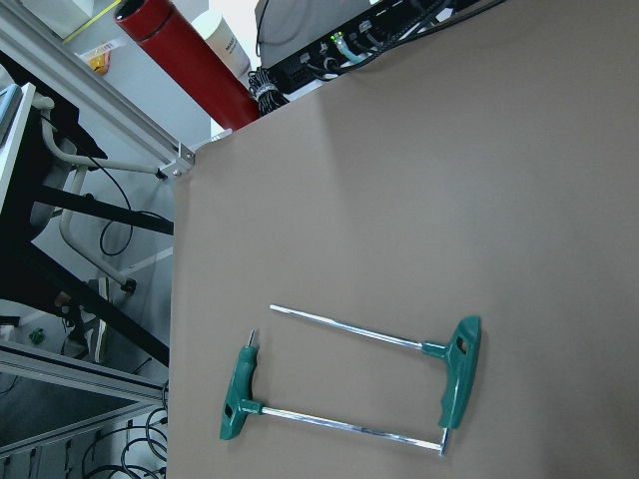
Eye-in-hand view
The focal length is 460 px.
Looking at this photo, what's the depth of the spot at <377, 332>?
That's 38.4 centimetres.
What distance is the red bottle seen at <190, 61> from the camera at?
The depth is 57.3 centimetres.
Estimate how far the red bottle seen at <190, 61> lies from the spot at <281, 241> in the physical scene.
My estimate is 26.9 centimetres.
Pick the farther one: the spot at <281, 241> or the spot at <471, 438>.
That's the spot at <281, 241>.
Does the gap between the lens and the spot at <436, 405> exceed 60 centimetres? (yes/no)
No.
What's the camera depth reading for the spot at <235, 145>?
Roughly 58.4 centimetres from the viewpoint.
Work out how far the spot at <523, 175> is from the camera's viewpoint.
Looks like 38.4 centimetres.
